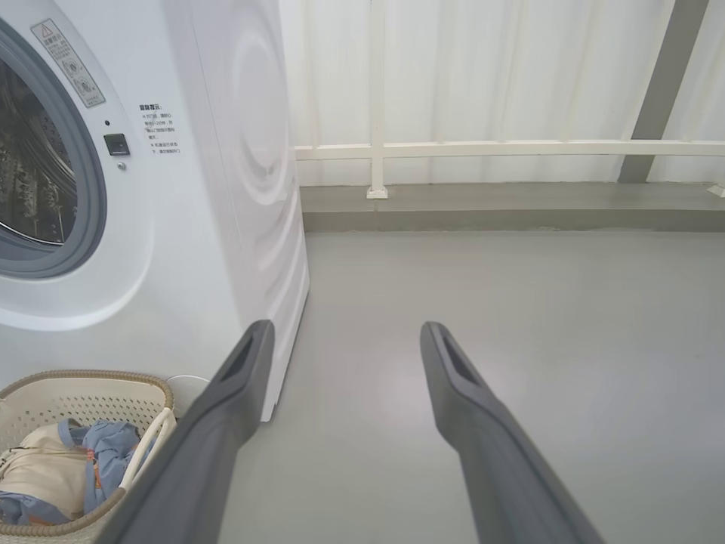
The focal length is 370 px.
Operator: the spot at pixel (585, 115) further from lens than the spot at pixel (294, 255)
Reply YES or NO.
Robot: YES
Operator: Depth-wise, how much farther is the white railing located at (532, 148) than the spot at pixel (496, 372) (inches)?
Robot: That's about 17.4 inches.
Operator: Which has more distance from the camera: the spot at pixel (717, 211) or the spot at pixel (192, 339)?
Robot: It's the spot at pixel (717, 211).
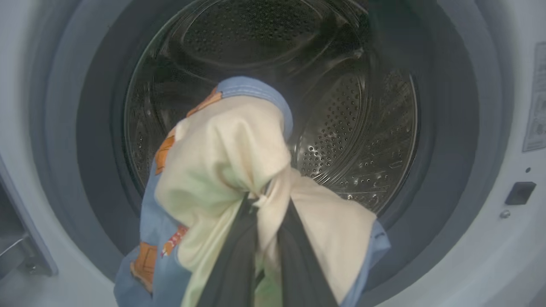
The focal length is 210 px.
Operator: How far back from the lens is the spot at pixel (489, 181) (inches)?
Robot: 5.8 inches from the camera.
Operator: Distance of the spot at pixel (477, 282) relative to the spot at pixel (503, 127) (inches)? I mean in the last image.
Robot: It's about 6.3 inches.
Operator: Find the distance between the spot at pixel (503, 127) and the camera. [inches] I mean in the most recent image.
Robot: I'd say 5.0 inches.
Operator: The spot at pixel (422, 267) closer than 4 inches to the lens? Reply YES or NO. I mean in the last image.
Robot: NO
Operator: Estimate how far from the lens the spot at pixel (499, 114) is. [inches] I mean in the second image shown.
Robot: Around 4.9 inches.
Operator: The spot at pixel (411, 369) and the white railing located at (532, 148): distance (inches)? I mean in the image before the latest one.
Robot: ~31.8 inches
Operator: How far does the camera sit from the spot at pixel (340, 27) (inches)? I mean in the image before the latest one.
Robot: It's 40.1 inches away.
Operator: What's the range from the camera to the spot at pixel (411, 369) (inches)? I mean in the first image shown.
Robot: That's 27.5 inches.
